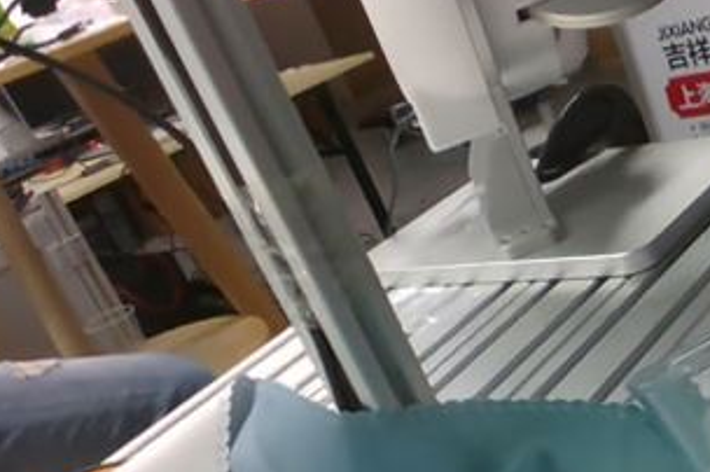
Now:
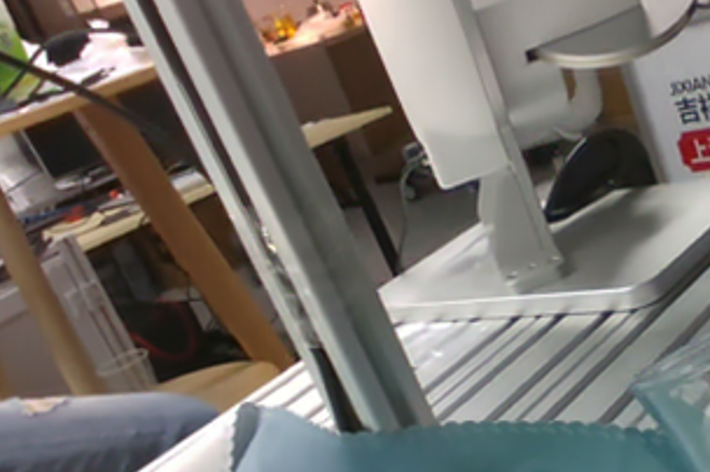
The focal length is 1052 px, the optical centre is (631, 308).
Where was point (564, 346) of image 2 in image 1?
[560, 313]
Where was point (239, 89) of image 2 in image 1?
[228, 66]
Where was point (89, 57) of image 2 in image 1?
[65, 8]
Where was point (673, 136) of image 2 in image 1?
[661, 83]
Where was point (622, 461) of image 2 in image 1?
[623, 439]
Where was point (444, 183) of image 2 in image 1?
[435, 146]
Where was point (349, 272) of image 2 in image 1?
[346, 252]
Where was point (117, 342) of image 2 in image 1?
[103, 297]
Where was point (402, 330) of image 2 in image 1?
[395, 296]
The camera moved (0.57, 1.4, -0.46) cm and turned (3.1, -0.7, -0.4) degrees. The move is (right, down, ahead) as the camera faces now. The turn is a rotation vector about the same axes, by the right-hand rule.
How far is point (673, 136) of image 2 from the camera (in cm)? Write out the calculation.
Same point in image 1: (661, 83)
Lens distortion: small
Without the rotation = (661, 83) rotated by (-3.1, 0.7, 0.4) degrees = (675, 142)
Shift in y = 142 - 136 = 6 px, too small to triangulate
Depth by eye ≈ 278.9 cm
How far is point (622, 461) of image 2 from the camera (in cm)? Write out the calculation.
Same point in image 1: (623, 439)
Lens distortion: small
Without the rotation = (623, 439) rotated by (-3.1, 0.7, 0.4) degrees = (635, 497)
Shift in y = 497 - 461 = 36 px
Pixels from centre = 497 - 308 = 189 px
Depth = (focal length * move down - pixels from centre * move ahead) / shift = (1052 * 1.4 - 189 * (-0.46)) / 36 = (1472.8 - (-86.94)) / 36 = 1559.74 / 36 = 43.3 cm
